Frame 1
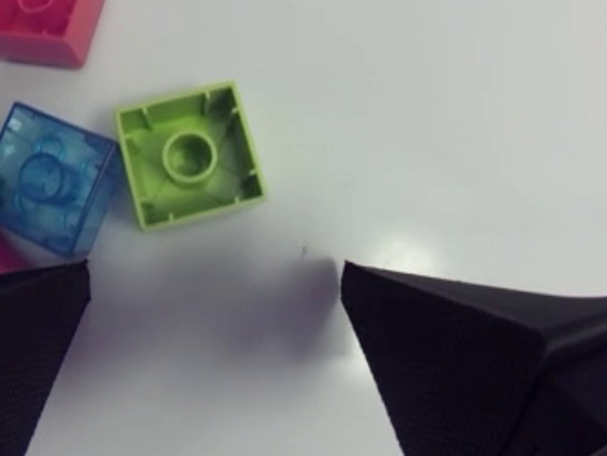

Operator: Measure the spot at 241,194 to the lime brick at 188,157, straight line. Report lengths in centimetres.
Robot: 1.7
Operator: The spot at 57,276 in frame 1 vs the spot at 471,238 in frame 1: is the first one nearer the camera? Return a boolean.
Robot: True
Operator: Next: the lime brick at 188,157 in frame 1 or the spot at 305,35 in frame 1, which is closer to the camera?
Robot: lime brick at 188,157 in frame 1
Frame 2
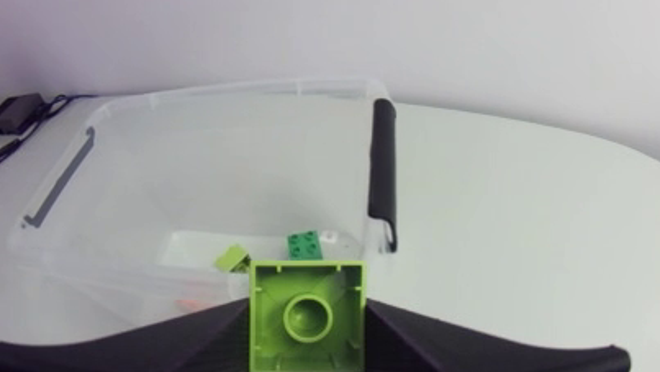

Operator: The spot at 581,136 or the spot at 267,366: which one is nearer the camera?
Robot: spot at 267,366
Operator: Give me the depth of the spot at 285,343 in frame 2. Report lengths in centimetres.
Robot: 9.7
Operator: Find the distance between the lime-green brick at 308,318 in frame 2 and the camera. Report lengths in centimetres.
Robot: 9.8
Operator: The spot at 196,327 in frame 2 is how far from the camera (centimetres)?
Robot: 6.9
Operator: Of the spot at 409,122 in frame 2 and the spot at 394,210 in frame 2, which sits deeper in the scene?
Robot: spot at 409,122 in frame 2
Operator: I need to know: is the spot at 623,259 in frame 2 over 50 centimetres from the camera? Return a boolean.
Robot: False
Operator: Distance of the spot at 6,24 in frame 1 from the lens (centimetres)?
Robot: 9.0
